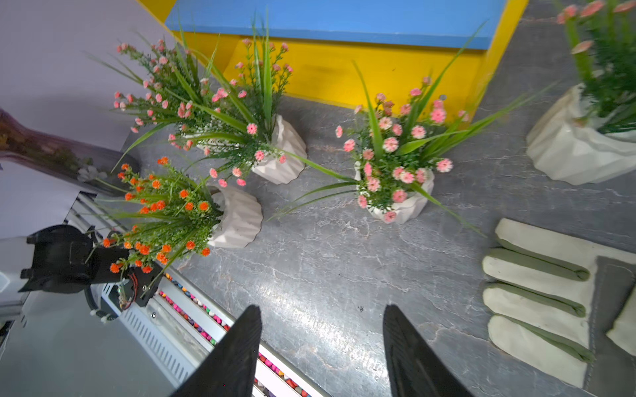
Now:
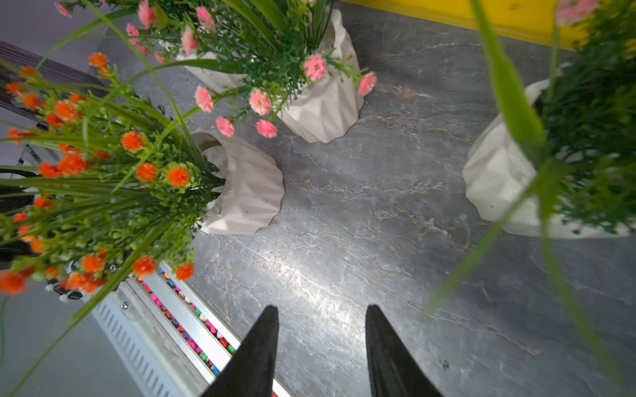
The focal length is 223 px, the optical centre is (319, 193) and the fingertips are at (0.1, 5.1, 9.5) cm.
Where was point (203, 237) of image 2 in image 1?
[210, 255]
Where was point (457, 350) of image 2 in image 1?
[367, 298]
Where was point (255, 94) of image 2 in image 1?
[234, 169]
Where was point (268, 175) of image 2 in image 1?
[250, 207]
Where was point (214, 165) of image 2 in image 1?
[217, 203]
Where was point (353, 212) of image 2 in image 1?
[304, 224]
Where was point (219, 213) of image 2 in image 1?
[221, 230]
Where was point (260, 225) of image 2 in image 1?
[248, 240]
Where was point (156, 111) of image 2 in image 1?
[191, 182]
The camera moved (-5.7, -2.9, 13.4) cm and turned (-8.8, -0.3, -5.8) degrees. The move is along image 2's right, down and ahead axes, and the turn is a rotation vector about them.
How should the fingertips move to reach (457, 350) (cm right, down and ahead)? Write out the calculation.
In image 1: (367, 298)
Lens distortion: small
Without the rotation = (367, 298) rotated by (8.8, 0.3, 5.8) degrees = (357, 263)
Disparity in x = 357 − 457 = -100 px
Pixels from centre = 357 − 319 = 38 px
Depth = (focal length × move right − pixels from centre × move ahead) ÷ disparity = (223 × (-5.7) − 38 × 13.4) ÷ (-100) = (-1271.1 − 509.2) ÷ (-100) = -1780.3 ÷ (-100) = 17.8 cm
Right of the camera ≈ 11.0 cm
Down from the camera ≈ 11.8 cm
Offset = (right, down, depth) − fingertips = (11.0, 11.8, 17.8) − (0.1, 5.1, 9.5) = (10.9, 6.7, 8.3) cm
If I closed now, would that point be between the fingertips? no
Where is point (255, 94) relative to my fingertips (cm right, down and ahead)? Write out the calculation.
In image 1: (234, 169)
Lens distortion: small, but non-square pixels can throw off triangulation
Depth by eye ≈ 10.4 cm
Right of the camera ≈ -3.0 cm
Down from the camera ≈ -4.3 cm
Offset = (right, down, depth) − fingertips = (-3.0, -4.3, 10.4) − (0.1, 5.1, 9.5) = (-3.1, -9.4, 0.9) cm
If I closed now, would that point be between the fingertips? no
